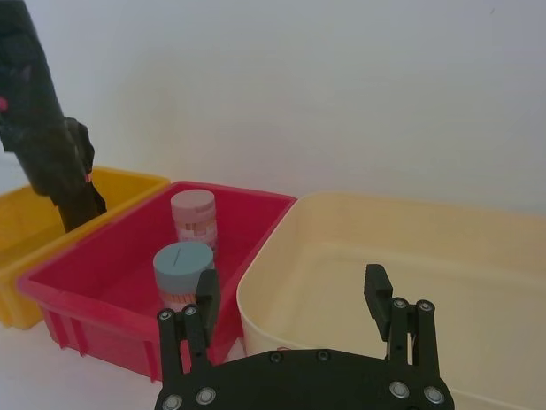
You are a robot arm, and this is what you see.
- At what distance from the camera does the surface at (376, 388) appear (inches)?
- 3.9 in
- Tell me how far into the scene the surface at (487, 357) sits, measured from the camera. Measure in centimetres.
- 30.6 cm
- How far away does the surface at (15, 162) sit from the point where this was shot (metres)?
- 0.716 m
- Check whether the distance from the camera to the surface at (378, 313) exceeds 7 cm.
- yes
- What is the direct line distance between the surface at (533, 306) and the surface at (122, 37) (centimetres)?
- 64.0 cm
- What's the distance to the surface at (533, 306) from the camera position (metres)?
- 0.356 m
